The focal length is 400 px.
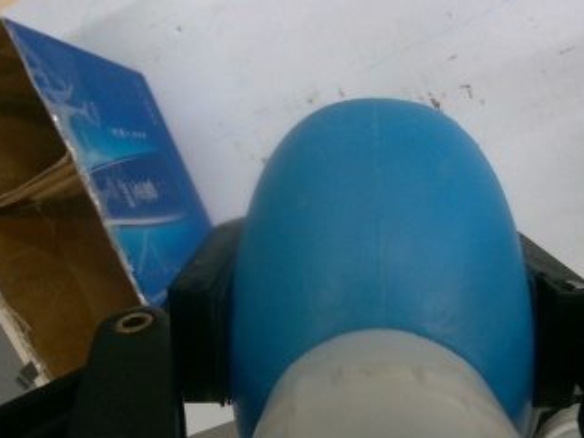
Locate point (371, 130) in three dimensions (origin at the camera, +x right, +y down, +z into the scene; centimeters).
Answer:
(1.7, -1.9, 8.5)

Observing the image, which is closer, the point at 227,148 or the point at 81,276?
the point at 81,276

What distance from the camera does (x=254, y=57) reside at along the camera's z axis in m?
0.40

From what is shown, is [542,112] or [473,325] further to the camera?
[542,112]

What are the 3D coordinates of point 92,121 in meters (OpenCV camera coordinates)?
(-0.142, -0.070, 0.292)

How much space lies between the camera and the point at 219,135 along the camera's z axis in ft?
1.36

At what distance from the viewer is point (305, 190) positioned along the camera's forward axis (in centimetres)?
7.9

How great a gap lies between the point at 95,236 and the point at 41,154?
8.8 cm

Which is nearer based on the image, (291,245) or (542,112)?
(291,245)

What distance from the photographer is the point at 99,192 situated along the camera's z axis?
0.880 feet

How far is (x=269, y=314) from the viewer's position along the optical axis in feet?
0.23

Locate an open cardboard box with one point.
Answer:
(70, 203)

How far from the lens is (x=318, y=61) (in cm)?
39.0

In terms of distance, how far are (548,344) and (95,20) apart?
1.567ft

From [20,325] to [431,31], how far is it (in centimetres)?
42.3

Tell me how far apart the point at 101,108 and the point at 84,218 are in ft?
0.41

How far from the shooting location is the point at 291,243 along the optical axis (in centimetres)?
7.4

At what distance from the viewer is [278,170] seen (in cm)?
8.7
